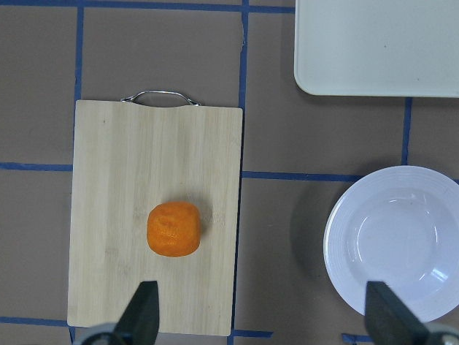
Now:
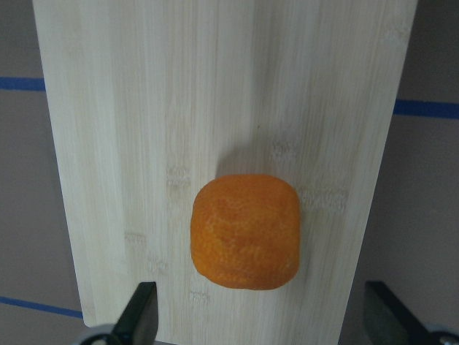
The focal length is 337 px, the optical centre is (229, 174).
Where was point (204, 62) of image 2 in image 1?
[156, 154]
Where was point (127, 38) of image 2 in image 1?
[120, 144]
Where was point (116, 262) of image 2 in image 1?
[97, 270]
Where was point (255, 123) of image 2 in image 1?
[179, 181]
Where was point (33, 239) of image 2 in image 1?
[41, 263]
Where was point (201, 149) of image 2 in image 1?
[153, 195]
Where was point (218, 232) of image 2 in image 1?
[161, 224]
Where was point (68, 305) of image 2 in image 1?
[54, 316]
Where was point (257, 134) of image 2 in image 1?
[180, 186]
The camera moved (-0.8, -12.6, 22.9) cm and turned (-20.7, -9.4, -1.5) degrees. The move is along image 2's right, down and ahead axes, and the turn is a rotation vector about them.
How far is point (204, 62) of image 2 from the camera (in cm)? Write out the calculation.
Same point in image 1: (156, 154)
Lens distortion: small
Without the rotation = (156, 154) rotated by (20.7, 9.4, 1.5) degrees = (211, 24)
Shift in y = 24 - 62 = -38 px
Pixels from centre = 24 - 174 = -150 px
Depth = (focal length * move down - pixels from centre * move ahead) / shift = (337 * (-12.6) - (-150) * 22.9) / (-38) = (-4246.2 - (-3435)) / (-38) = -811.2 / (-38) = 21.3 cm
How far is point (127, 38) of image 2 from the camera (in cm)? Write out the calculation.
Same point in image 1: (120, 144)
Lens distortion: small
Without the rotation = (120, 144) rotated by (20.7, 9.4, 1.5) degrees = (174, 13)
Shift in x = 174 - 127 = 47 px
Pixels from centre = 174 - 229 = -55 px
Depth = (focal length * move right - pixels from centre * move ahead) / shift = (337 * (-0.8) - (-55) * 22.9) / 47 = (-269.6 - (-1259.5)) / 47 = 989.9 / 47 = 21.1 cm
